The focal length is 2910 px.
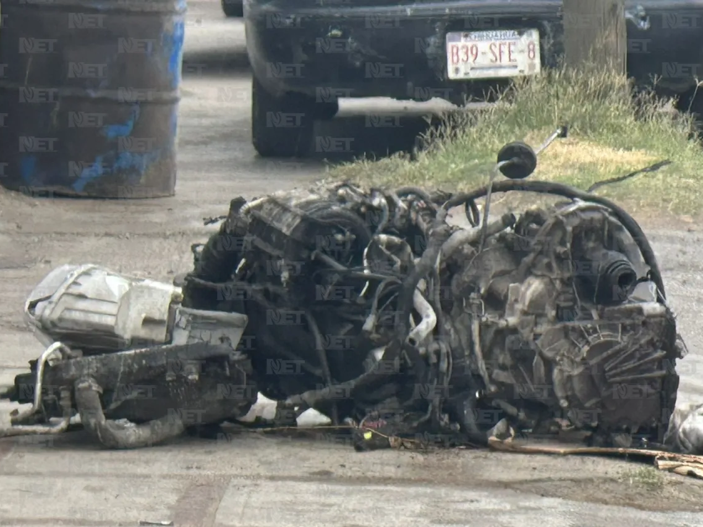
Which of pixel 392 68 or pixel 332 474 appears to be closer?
pixel 332 474

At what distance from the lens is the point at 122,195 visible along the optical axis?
1641 centimetres

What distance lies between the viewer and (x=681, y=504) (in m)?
7.97

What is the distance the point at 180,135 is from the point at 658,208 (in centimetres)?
662

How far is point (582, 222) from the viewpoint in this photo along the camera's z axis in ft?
29.3

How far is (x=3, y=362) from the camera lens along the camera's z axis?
1066cm

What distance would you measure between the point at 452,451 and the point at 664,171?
787cm

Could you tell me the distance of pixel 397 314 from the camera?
343 inches

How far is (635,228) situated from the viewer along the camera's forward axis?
29.8 ft

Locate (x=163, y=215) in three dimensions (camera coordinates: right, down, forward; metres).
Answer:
(-1.01, -0.25, 15.60)

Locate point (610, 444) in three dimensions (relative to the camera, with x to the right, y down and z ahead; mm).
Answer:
(789, 552, 8872)

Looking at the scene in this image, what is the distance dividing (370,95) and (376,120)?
4266 mm

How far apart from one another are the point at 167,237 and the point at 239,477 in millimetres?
6448

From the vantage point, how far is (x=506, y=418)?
8.90m

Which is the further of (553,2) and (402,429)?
(553,2)

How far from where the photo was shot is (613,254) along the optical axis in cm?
892

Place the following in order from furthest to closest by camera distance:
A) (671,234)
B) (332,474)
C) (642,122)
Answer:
1. (642,122)
2. (671,234)
3. (332,474)

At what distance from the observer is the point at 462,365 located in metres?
8.78

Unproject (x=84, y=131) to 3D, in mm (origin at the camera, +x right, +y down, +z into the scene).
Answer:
(-1474, -730, 16085)

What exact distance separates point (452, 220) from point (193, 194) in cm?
236

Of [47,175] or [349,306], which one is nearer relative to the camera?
[349,306]

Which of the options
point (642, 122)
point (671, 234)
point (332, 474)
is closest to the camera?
point (332, 474)

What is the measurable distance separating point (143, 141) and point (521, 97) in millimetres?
2330
